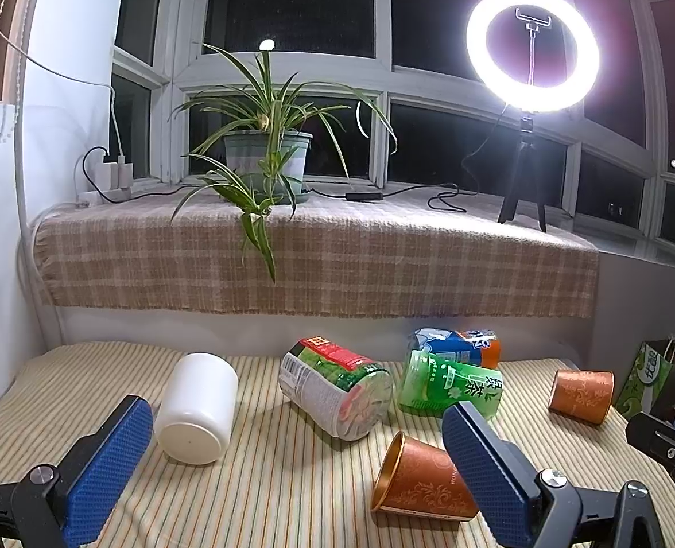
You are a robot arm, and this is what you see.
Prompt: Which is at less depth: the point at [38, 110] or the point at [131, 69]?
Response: the point at [38, 110]

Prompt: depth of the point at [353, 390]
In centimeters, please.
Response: 30.5 cm

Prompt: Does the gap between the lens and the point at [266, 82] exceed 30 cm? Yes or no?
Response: yes

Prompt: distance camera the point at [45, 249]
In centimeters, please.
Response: 39.6 cm

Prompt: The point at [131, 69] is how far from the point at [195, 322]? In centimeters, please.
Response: 71.9 cm

